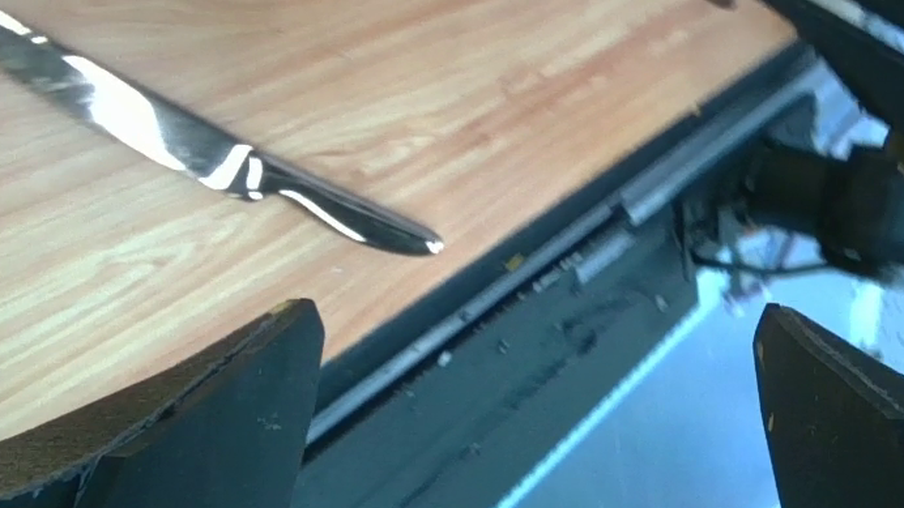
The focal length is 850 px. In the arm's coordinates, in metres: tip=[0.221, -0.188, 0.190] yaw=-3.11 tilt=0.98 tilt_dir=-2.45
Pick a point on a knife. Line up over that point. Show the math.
Knife: pixel (107, 99)
Going straight down, the gripper lands at: (86, 142)
Error right in the image: about 0.008 m
Error up in the image: about 0.012 m
Image right, in the arm's axes = (cos(yaw), sin(yaw)) = (cos(-3.11), sin(-3.11)) = (-1.000, -0.032)
Image up, in the arm's axes = (-sin(yaw), cos(yaw)) = (0.032, -1.000)
Move = error right * image right + error up * image up = 0.008 * (-1.000, -0.032) + 0.012 * (0.032, -1.000) = (-0.008, -0.012) m
Target = tip + move = (0.221, -0.188) + (-0.008, -0.012) = (0.213, -0.200) m
Distance to move = sqrt((-0.008)^2 + (-0.012)^2) = 0.014 m
Lined up before moving (within 0.02 m)? 0.014 < 0.02, so yes
